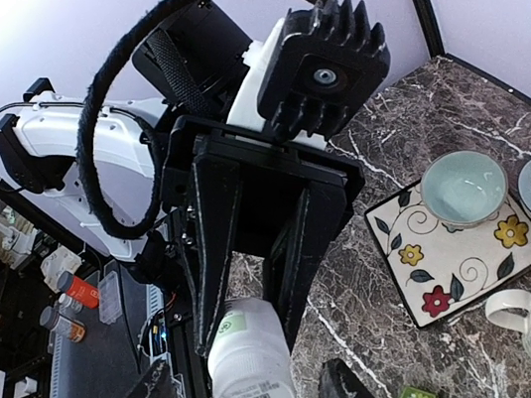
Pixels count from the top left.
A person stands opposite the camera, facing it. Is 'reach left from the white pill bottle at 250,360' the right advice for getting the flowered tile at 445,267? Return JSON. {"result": "yes"}
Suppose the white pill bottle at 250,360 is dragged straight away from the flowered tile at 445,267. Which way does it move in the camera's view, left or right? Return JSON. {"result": "left"}
